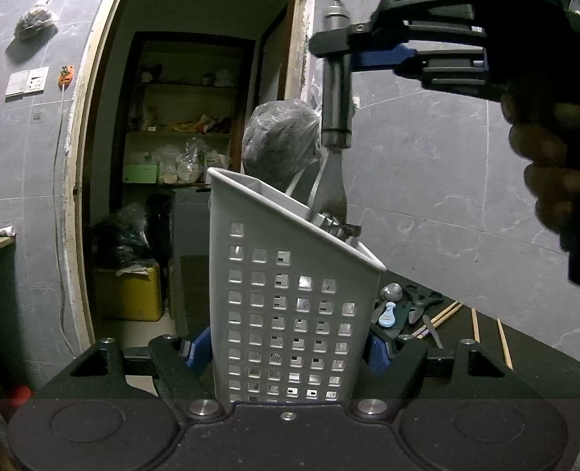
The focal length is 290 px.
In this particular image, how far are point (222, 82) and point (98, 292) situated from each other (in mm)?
1681

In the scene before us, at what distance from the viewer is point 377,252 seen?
742 millimetres

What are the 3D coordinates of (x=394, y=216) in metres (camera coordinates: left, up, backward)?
(-0.256, 0.050, -0.687)

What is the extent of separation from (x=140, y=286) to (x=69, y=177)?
961 mm

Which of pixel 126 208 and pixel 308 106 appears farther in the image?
pixel 126 208

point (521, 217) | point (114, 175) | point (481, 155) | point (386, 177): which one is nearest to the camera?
point (521, 217)

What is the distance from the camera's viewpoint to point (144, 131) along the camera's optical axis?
69.53 inches

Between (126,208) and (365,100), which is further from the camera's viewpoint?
(126,208)

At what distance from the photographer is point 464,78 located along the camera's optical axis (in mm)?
150

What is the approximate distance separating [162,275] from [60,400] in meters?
1.749

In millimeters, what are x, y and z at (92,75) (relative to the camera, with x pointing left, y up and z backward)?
(636, 534, -672)

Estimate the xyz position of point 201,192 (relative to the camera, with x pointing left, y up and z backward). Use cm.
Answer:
(37.9, 18.8, -120.8)

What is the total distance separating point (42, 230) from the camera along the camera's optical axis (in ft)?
2.155

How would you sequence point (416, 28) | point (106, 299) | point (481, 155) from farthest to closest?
1. point (106, 299)
2. point (481, 155)
3. point (416, 28)

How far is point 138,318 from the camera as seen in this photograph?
1534 mm

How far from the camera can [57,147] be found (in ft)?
2.120

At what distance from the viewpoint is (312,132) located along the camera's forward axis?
2.616 feet

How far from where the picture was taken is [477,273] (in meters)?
0.458

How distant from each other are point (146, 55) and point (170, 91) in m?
0.402

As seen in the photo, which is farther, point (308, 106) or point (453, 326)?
point (308, 106)

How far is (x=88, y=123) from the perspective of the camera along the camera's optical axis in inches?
28.47

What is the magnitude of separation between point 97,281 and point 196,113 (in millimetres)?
1339

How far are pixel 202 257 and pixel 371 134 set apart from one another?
1.817 feet
